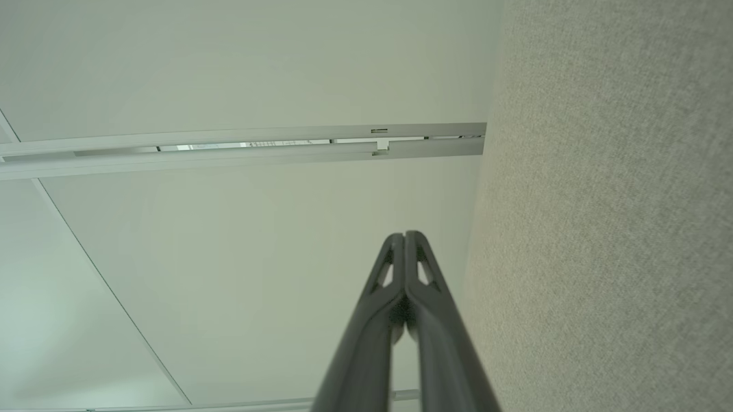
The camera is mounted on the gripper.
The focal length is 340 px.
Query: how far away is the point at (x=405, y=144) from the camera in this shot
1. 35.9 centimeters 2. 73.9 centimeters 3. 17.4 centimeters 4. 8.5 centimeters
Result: 2. 73.9 centimeters
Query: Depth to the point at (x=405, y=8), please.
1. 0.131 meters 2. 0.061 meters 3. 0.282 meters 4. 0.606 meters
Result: 4. 0.606 meters
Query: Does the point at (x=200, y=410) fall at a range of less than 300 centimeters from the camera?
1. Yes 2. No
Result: 1. Yes
